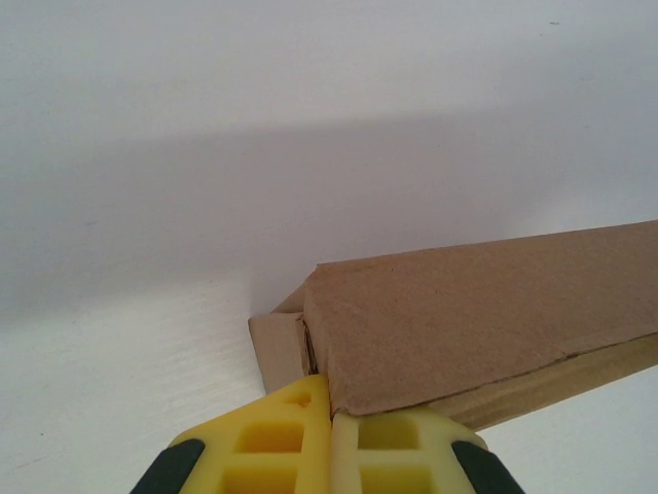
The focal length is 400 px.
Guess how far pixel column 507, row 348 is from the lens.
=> 9.3 cm.
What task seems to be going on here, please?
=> Handling a cardboard box
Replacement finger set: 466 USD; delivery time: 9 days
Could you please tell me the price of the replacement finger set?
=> 466 USD
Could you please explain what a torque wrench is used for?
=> A torque wrench is used to tighten a bolt or nut to a specific torque.
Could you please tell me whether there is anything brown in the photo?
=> Yes, there is.
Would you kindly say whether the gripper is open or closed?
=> The gripper looks closed, with its two fingers meeting in the middle.
